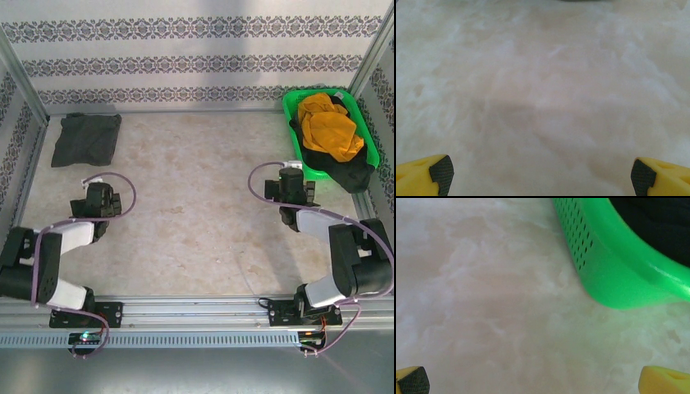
Query: Check: the green basket at (598, 272) lies to the left of the end effector? Answer yes or no.
Result: No
Query: Along the viewing direction, how far away is the green basket at (598, 272) in inches? No need to be exact.
Result: 6 inches
Query: Does the robot need to move its hand up or down, as its camera sees things, to point at the green basket at (598, 272)?
Result: Up
